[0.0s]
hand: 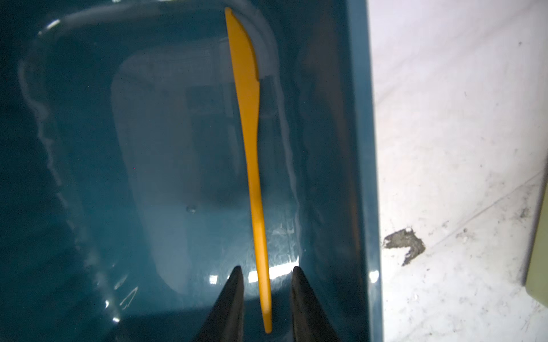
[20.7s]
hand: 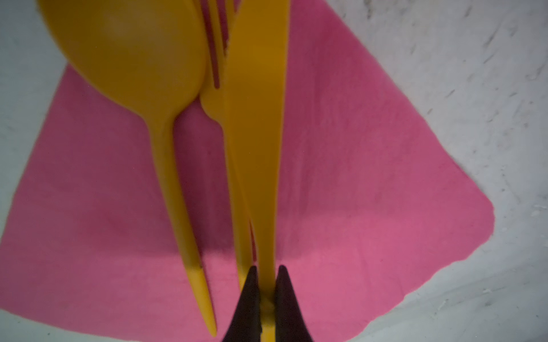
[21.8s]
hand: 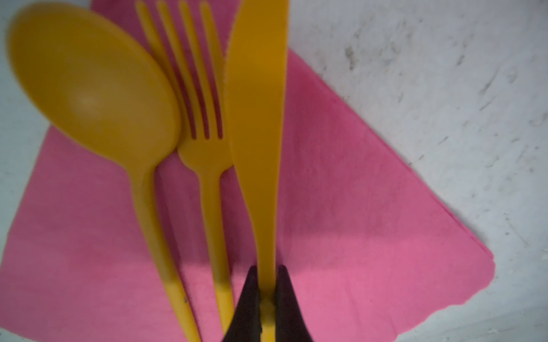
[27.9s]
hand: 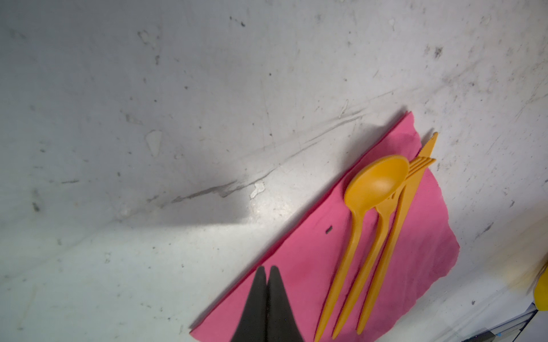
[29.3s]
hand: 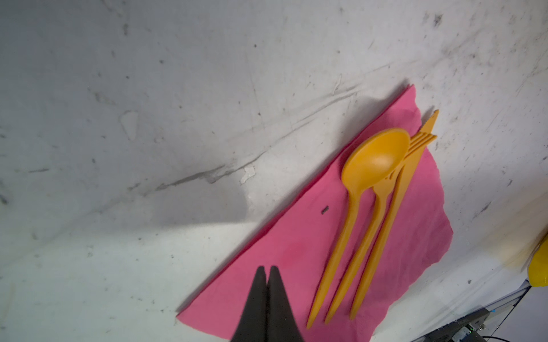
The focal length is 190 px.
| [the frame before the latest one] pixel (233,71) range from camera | 8.7 centimeters |
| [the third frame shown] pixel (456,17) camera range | 6.2 centimeters |
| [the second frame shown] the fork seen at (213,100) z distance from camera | 6.9 centimeters |
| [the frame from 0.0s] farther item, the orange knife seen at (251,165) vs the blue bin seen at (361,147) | the orange knife |
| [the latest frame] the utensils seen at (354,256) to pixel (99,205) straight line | 17.2 centimeters |
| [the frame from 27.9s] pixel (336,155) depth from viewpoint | 12.1 centimeters |
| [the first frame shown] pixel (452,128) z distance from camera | 12.4 centimeters |
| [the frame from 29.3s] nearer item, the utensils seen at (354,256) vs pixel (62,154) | pixel (62,154) |
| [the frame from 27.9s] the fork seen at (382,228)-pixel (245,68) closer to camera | pixel (245,68) |
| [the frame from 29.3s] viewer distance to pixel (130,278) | 10.3 centimeters |
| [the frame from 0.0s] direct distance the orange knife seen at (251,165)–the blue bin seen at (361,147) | 7.0 centimeters |
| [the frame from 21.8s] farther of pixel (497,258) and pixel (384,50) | pixel (497,258) |
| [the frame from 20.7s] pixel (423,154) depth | 8.9 centimeters |
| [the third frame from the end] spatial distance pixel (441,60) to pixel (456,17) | 1.1 centimeters |
